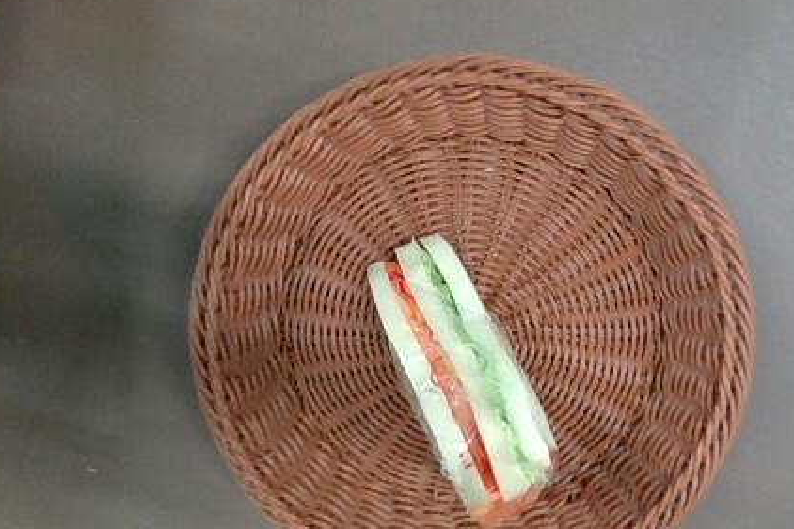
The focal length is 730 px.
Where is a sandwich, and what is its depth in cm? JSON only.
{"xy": [467, 383], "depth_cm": 34.0}
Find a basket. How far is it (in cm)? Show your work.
Pixel: (644, 189)
Opposite edges: (239, 478), (704, 178)
Apparent size = sqrt((704 - 239)^2 + (478 - 178)^2) = 553 px
Actual size: about 28.8 cm
Depth = focal length * actual size / apparent size = 730 * 28.8 / 553 = 38.0 cm
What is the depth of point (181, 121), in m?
0.417
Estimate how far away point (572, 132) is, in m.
0.368
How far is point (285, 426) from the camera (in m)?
0.424
